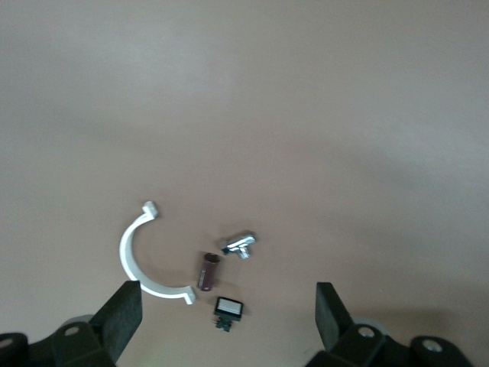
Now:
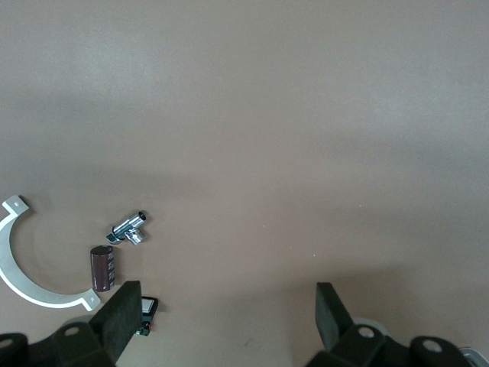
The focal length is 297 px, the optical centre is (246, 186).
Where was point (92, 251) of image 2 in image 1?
[205, 258]
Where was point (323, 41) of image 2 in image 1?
[432, 132]
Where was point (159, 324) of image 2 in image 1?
[240, 324]
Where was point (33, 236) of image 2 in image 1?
[154, 235]
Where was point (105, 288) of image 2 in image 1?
[207, 289]
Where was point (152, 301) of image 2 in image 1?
[240, 305]
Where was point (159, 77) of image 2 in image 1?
[297, 133]
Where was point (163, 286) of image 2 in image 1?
[251, 294]
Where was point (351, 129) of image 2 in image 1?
[436, 200]
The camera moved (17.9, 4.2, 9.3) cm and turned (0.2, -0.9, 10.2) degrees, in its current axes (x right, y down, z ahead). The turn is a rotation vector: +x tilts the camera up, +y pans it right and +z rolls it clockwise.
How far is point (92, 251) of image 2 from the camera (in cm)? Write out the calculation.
In image 1: (205, 258)
Lens distortion: small
Without the rotation = (205, 258) rotated by (-0.2, 0.9, -10.2) degrees = (223, 265)
Shift in x = 223 - 92 = 131 px
Pixels from centre = 223 - 246 = -23 px
Depth = (focal length · move right - pixels from centre · move ahead) / shift = (297 · 17.9 - (-23) · 9.3) / 131 = (5316.3 - (-213.9)) / 131 = 5530.2 / 131 = 42.2 cm
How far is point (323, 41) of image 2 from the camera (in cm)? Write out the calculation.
In image 1: (432, 132)
Lens distortion: small
Without the rotation = (432, 132) rotated by (-0.2, 0.9, -10.2) degrees = (426, 100)
Shift in x = 426 - 323 = 103 px
Pixels from centre = 426 - 246 = 180 px
Depth = (focal length · move right - pixels from centre · move ahead) / shift = (297 · 17.9 - 180 · 9.3) / 103 = (5316.3 - 1674) / 103 = 3642.3 / 103 = 35.4 cm
